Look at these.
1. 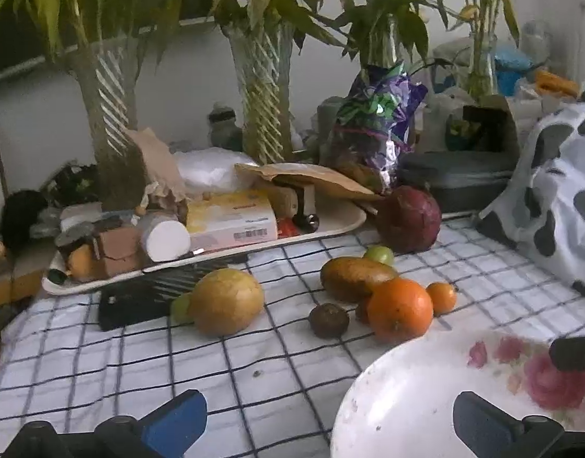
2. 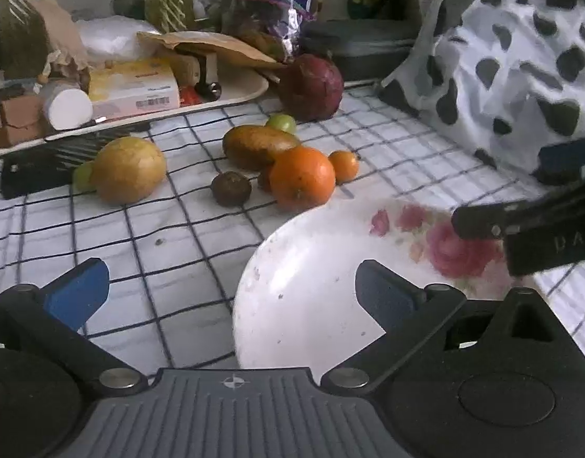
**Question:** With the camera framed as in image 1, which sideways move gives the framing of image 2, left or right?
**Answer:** right

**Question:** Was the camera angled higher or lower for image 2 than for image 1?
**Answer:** lower

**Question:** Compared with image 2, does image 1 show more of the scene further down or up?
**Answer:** up

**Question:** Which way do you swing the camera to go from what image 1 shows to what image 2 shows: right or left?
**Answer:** right

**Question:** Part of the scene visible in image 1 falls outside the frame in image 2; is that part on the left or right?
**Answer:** left

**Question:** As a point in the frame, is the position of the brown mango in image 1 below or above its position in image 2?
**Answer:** below

